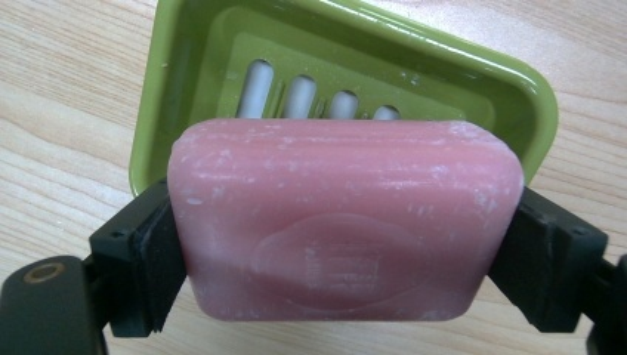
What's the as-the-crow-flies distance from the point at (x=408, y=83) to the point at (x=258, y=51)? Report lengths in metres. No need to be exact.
Around 0.06 m.

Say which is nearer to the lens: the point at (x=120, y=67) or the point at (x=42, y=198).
The point at (x=120, y=67) is closest.

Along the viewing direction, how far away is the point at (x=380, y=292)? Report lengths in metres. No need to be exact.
Around 0.07 m.

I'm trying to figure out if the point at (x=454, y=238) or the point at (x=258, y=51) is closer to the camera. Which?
That would be the point at (x=454, y=238).

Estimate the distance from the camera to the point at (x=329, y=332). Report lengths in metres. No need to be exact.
Its depth is about 0.17 m.

